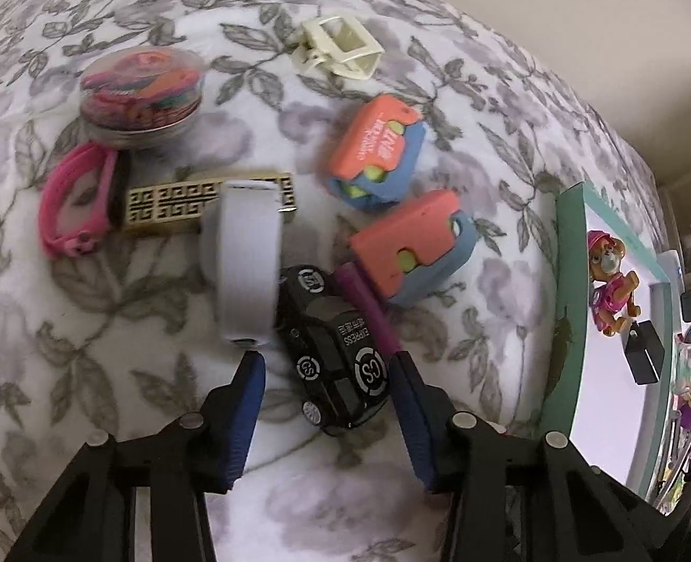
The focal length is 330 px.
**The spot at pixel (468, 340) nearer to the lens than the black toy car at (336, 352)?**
nope

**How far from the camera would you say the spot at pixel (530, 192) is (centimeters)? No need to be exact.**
22

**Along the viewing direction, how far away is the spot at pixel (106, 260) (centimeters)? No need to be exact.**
12

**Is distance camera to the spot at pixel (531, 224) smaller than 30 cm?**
yep

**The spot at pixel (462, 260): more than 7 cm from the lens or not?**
yep

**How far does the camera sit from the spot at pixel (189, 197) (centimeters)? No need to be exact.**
13

